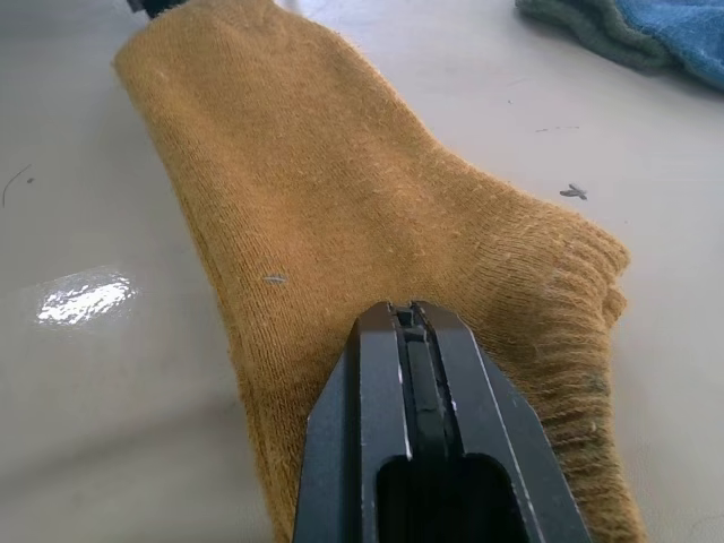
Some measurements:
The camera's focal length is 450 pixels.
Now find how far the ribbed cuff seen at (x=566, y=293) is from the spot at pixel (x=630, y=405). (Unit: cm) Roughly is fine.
Approx. 3 cm.
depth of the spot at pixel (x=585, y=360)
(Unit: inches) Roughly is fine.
Approx. 3 in.
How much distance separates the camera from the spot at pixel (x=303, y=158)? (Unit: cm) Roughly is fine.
Approx. 13 cm.
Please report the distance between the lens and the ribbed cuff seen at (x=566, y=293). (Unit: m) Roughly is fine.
Approx. 0.09 m.
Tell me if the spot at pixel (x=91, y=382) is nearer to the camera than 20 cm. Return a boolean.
True
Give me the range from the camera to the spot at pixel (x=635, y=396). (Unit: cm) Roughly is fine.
Approx. 10 cm.
